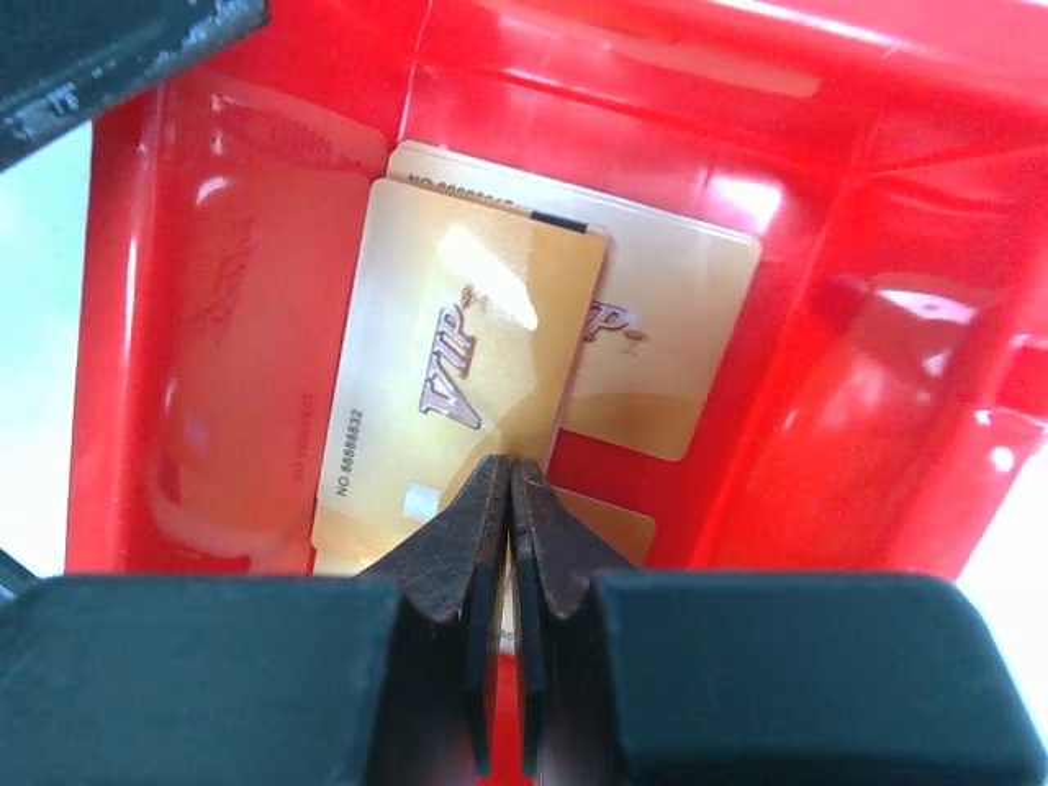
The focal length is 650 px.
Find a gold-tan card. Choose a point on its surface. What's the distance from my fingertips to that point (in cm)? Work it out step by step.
Where the fingertips would meet: at (507, 472), depth ≈ 14.9 cm
Gold-tan card: at (470, 293), depth ≈ 15.8 cm
Ahead = object depth - fingertip depth = 15.8 - 14.9 = 0.9 cm
Right of the fingertips ≈ -0.9 cm
Down from the fingertips ≈ -4.2 cm
Straight-line distance = sqrt(ahead^2 + right^2 + down^2) = sqrt(0.9^2 + (-0.9)^2 + (-4.2)^2) = 4.4 cm
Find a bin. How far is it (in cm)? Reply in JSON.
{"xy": [220, 339], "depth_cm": 11.5}
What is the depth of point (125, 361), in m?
0.10
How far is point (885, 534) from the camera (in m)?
0.09
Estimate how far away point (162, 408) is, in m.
0.11
